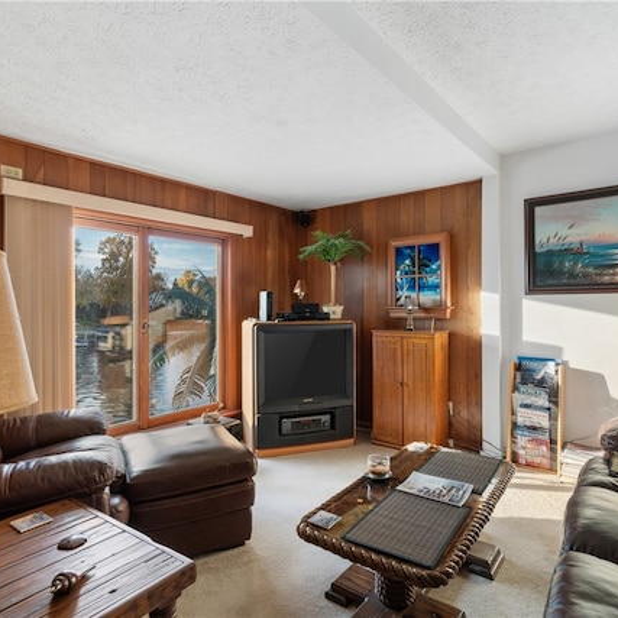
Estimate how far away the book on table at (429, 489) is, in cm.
176.2
